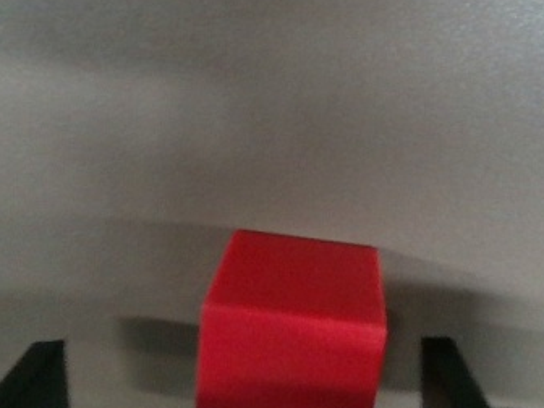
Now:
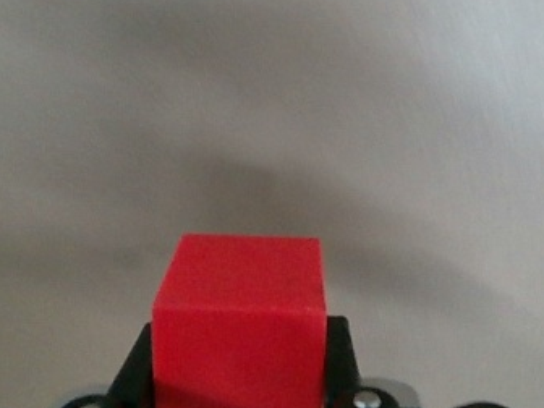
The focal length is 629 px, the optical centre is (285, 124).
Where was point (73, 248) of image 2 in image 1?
out of view
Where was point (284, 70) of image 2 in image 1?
out of view
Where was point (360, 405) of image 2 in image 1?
on the gripper
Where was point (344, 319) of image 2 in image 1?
on the gripper
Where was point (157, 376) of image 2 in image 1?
on the gripper
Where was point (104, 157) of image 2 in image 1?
out of view
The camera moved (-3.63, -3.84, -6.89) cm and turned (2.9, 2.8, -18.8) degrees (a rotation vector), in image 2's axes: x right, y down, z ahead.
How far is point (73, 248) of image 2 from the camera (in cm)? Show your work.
In image 1: out of view, so can't triangulate
Estimated depth ~ 21.9 cm
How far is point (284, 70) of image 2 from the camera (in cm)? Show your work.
In image 1: out of view, so can't triangulate
Estimated depth ~ 19.8 cm
